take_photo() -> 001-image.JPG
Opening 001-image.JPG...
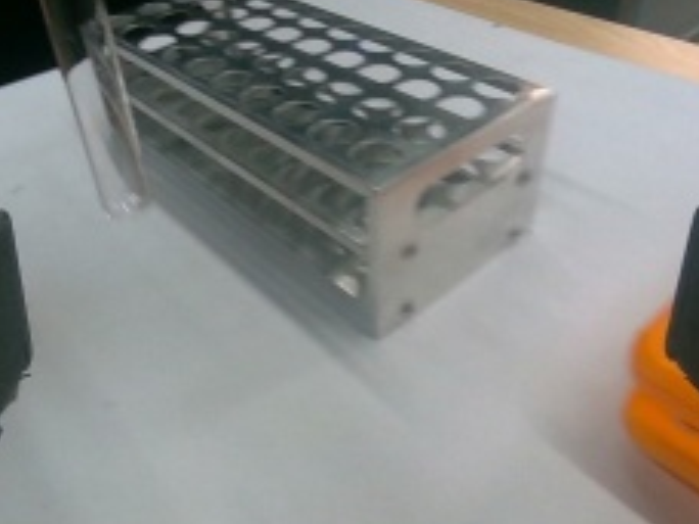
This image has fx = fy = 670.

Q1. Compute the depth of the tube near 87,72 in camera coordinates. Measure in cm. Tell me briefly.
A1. The tube near 87,72 sits about 14.6 centimeters away.

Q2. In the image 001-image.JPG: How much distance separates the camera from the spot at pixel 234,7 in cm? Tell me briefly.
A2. 37.0 centimeters or so.

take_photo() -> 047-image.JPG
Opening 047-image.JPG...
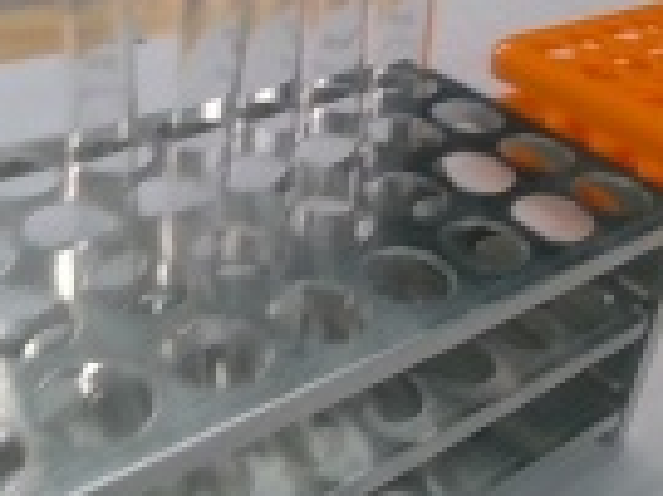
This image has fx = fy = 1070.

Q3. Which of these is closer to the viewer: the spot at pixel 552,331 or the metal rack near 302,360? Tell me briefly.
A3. Looks like the metal rack near 302,360.

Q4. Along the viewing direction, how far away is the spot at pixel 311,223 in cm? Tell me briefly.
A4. It's about 22.5 centimeters away.

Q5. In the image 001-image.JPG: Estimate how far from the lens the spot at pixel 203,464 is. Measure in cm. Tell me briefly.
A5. It's 23.2 centimeters away.

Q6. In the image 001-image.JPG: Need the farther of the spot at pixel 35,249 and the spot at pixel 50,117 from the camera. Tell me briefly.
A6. The spot at pixel 50,117 is the farther one.

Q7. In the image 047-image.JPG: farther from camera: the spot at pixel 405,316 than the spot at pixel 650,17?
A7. No

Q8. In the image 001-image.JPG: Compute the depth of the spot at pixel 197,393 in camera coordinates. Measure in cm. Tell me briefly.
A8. 25.6 centimeters or so.

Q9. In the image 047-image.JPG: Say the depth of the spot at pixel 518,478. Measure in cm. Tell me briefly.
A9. I'd estimate 25.5 centimeters.

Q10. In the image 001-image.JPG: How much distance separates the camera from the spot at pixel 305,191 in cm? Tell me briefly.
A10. It's about 27.3 centimeters away.

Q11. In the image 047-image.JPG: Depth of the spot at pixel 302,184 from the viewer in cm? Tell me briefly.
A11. Somewhere near 23.8 centimeters.

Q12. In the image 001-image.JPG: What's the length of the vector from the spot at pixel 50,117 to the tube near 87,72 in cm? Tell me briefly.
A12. The distance is about 32.5 centimeters.

